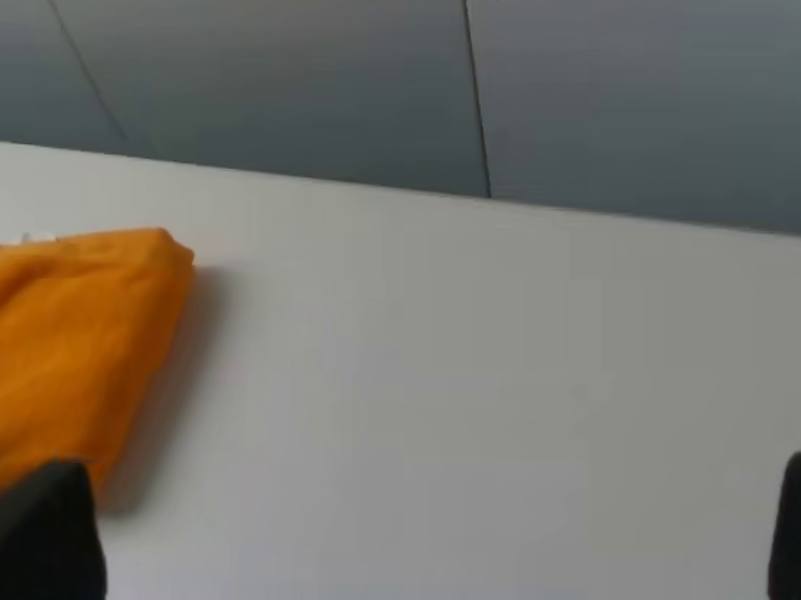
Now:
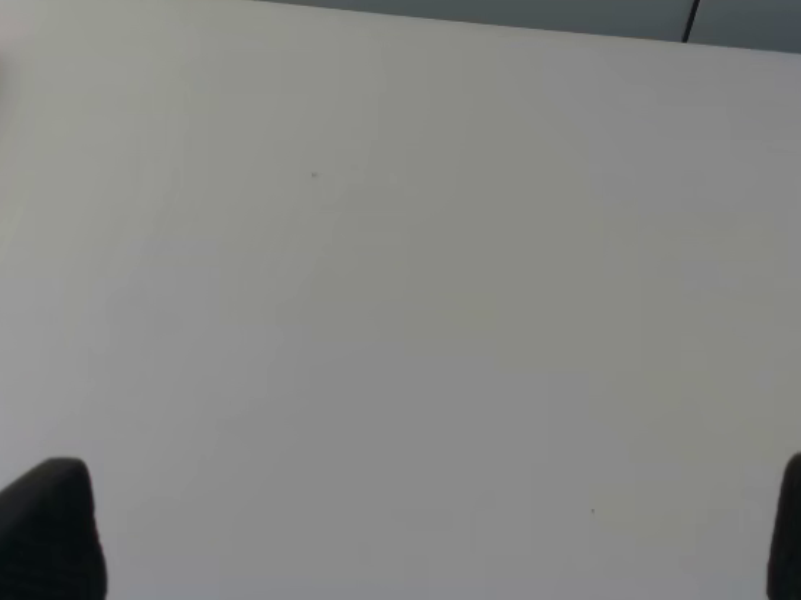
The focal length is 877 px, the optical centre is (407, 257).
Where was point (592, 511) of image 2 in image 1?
out of view
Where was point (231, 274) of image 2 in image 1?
[466, 580]
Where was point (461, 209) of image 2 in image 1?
[720, 510]
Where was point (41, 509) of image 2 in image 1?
on the gripper
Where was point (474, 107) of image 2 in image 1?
[739, 362]
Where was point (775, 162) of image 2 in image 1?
out of view
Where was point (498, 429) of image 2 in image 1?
out of view
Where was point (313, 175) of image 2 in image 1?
[555, 448]
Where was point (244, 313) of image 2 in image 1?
out of view
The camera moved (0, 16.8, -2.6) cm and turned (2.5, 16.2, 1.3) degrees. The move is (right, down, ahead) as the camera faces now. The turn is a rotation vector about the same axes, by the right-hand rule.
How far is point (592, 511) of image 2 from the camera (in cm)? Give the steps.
In image 1: out of view, so can't triangulate
Depth by eye: about 37.1 cm
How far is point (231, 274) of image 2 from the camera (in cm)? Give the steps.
In image 1: (466, 580)
Lens distortion: small
Corrected for the turn = (466, 580) rotated by (-2.5, -16.2, -1.3) degrees = (222, 633)
Shift in y = 633 - 274 = 359 px
Pixels from centre = 633 - 257 = 376 px
Depth = (focal length * move down - pixels from centre * move ahead) / shift = (877 * 16.8 - 376 * (-2.6)) / 359 = (14733.6 - (-977.6)) / 359 = 15711.2 / 359 = 43.8 cm
